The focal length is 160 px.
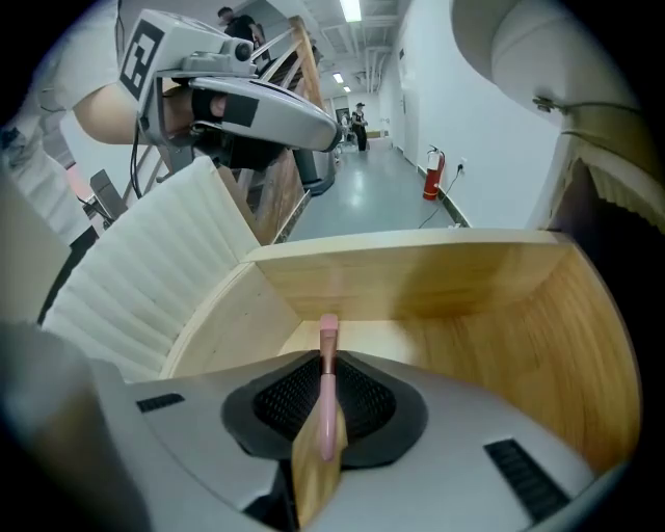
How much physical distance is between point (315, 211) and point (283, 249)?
143.9 centimetres

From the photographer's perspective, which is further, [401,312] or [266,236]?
[266,236]

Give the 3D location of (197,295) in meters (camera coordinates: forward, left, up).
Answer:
(0.087, 0.089, -0.014)

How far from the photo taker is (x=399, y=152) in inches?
99.83

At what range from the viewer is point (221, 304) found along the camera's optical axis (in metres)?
0.092

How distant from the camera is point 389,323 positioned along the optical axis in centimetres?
15.1

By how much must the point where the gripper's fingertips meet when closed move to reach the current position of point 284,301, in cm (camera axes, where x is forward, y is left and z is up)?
(3.7, 3.6, 2.7)

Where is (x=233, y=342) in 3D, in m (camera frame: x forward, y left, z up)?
(0.103, 0.074, -0.051)

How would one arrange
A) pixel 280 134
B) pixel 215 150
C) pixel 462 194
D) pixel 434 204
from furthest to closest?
pixel 434 204
pixel 462 194
pixel 215 150
pixel 280 134

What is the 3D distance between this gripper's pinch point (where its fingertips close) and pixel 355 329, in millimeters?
61

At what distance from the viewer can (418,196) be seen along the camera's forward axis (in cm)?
131.8

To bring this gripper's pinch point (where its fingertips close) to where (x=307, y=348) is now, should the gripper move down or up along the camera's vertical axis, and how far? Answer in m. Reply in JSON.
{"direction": "down", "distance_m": 0.025}

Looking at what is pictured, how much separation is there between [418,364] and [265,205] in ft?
3.651

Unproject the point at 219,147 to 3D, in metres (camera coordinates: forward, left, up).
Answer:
(0.109, 0.108, 0.126)

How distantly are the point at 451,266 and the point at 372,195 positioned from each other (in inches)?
63.34

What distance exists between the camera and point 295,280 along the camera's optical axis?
11.7cm

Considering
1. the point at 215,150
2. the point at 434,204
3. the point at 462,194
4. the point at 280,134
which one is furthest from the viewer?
the point at 434,204

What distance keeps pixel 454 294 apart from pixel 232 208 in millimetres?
181

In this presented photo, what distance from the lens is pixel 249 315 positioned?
0.371 feet

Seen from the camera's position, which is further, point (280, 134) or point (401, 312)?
point (401, 312)

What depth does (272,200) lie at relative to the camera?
1.008 meters

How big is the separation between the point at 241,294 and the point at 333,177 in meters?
2.008

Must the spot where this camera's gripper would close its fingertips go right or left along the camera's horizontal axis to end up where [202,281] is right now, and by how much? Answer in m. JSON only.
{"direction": "left", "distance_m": 0.079}

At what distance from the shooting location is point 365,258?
0.092 metres

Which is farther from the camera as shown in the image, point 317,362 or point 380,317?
point 380,317

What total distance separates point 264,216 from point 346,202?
83.4 centimetres

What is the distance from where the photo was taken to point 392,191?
1.451m
